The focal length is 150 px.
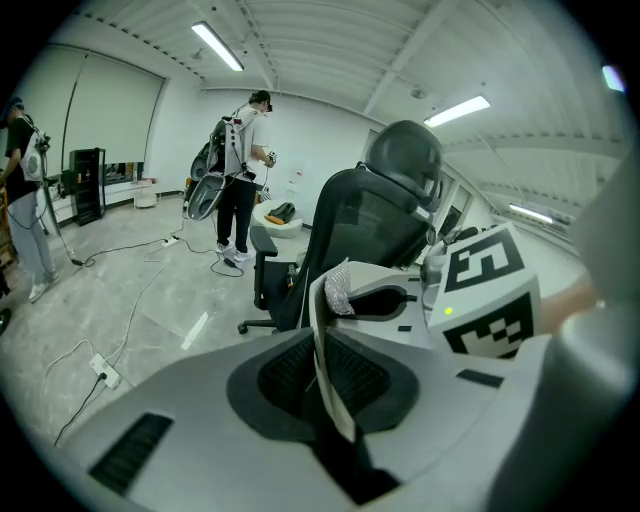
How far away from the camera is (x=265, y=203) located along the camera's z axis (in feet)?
8.811

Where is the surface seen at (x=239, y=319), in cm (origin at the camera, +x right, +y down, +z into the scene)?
(-59.7, 48.5, 100.2)

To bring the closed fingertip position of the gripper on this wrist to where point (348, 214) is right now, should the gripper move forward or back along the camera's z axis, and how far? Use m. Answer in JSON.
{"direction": "forward", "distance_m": 0.208}

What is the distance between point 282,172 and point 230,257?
2.244 meters

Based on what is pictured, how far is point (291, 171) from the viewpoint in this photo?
2905 millimetres

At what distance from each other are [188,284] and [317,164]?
3.009 m

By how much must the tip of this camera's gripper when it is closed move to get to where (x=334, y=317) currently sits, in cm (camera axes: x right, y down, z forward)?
(1.0, 2.0, 5.8)

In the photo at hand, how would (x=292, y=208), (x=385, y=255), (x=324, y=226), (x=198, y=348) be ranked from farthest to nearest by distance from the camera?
(x=292, y=208)
(x=198, y=348)
(x=385, y=255)
(x=324, y=226)

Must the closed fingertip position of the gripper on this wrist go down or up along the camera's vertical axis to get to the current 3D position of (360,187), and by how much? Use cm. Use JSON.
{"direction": "up", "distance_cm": 18.3}

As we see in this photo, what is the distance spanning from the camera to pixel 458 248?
104mm

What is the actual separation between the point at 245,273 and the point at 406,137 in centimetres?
157.7

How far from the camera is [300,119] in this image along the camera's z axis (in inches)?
97.52

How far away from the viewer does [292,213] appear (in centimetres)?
278.0

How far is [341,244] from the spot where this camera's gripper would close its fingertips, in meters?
0.295

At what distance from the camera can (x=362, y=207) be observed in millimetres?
316

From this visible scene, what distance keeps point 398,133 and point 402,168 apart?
8.8 cm

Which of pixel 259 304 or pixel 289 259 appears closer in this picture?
pixel 259 304

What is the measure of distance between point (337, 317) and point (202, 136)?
4522 millimetres

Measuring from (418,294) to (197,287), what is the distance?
4.846 ft

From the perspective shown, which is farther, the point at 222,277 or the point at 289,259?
the point at 289,259

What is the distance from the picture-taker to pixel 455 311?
0.225 feet

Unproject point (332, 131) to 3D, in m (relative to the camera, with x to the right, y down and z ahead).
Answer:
(0.271, -2.545, 2.591)

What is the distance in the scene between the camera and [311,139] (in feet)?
8.712

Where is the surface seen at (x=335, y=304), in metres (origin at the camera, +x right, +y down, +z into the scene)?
(0.018, 0.056, 0.163)

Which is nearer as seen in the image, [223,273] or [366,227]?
[366,227]

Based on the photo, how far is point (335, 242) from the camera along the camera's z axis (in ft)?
1.214

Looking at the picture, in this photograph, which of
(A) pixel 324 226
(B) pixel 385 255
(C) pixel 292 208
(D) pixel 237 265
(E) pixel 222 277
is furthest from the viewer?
(C) pixel 292 208
